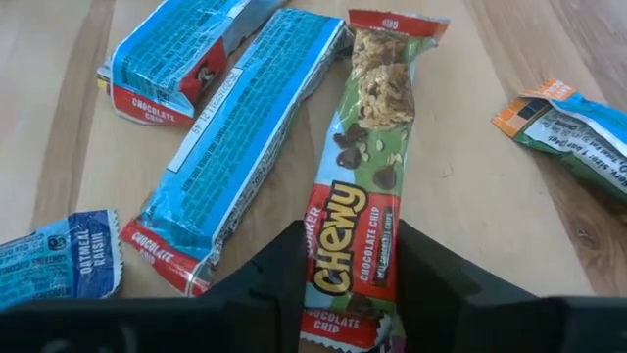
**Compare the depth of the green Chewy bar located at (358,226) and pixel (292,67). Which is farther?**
pixel (292,67)

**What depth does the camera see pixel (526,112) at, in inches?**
4.9 inches

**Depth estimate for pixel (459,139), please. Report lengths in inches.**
4.9 inches

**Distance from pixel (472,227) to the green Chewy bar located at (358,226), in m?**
0.047 meters

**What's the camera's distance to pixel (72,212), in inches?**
4.3 inches

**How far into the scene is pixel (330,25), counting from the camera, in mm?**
126 millimeters

